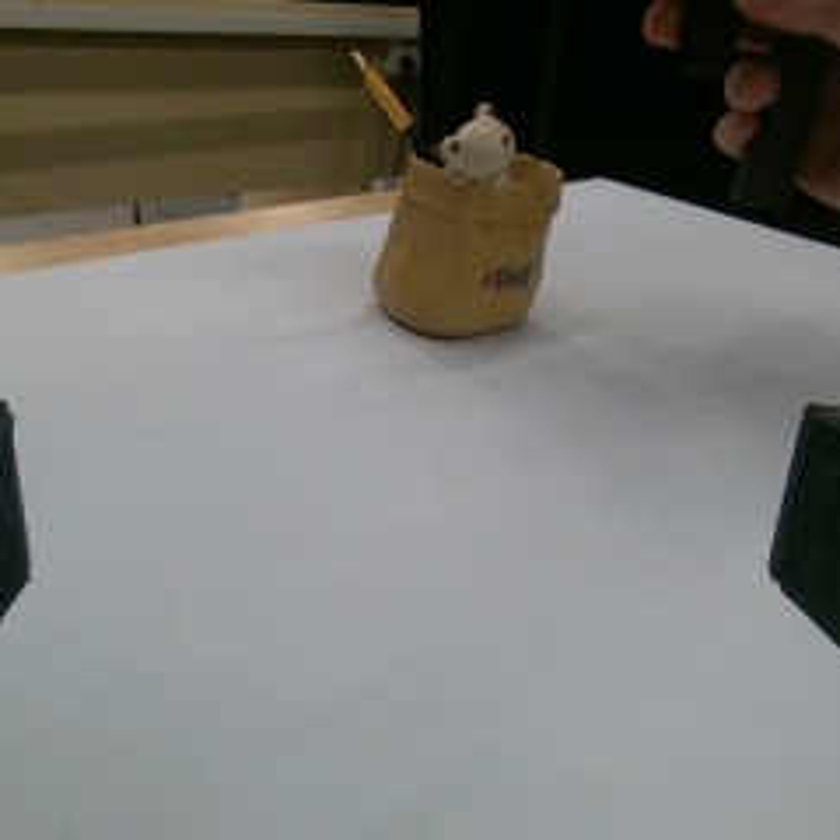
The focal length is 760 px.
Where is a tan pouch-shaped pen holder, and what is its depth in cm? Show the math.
Pixel: (460, 264)
Edges: (442, 334), (480, 182)
Size in pixels = √((480 − 442)² + (334 − 182)²) = 157 px
True size ≈ 7.2 cm
Distance = focal length × true size / size in pixels = 760 × 7.2 / 157 = 34.9 cm
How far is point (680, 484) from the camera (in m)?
0.284
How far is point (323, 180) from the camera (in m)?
1.990
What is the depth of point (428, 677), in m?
0.197
